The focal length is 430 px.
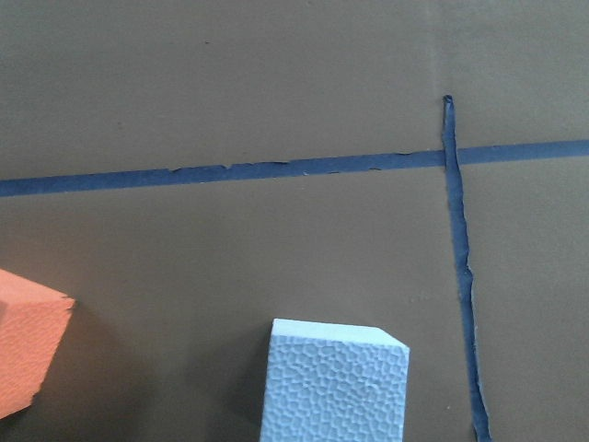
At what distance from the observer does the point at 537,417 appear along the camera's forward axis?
23.7 cm

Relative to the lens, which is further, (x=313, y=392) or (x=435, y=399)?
(x=435, y=399)

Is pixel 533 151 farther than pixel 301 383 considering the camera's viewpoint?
Yes

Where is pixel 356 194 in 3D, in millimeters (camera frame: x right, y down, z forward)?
(36, -17, 250)

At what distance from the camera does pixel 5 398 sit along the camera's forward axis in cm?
20.0

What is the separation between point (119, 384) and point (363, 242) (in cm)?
15.5

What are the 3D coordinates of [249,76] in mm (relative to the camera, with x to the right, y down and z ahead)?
(-27, -88, 257)

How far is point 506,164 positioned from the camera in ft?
0.835

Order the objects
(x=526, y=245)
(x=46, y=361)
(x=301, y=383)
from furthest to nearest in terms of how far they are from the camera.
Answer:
(x=526, y=245)
(x=46, y=361)
(x=301, y=383)

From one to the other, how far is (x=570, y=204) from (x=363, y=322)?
0.465 ft

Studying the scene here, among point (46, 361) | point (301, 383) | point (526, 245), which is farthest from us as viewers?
point (526, 245)

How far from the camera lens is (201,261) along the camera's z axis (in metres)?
0.242

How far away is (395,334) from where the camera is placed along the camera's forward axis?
0.788 feet

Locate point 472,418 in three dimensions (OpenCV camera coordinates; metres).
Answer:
(0.098, 0.108, 0.236)

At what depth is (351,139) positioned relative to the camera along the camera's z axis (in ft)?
0.832

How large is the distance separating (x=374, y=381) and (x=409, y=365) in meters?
0.069

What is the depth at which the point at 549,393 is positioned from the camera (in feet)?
0.783

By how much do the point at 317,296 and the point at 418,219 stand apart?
73 millimetres

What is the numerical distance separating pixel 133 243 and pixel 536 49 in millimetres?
269

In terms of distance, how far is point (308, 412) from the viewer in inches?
6.86

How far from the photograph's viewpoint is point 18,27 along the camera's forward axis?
25.6 centimetres

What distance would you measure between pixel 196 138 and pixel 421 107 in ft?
0.445

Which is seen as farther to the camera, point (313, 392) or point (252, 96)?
point (252, 96)
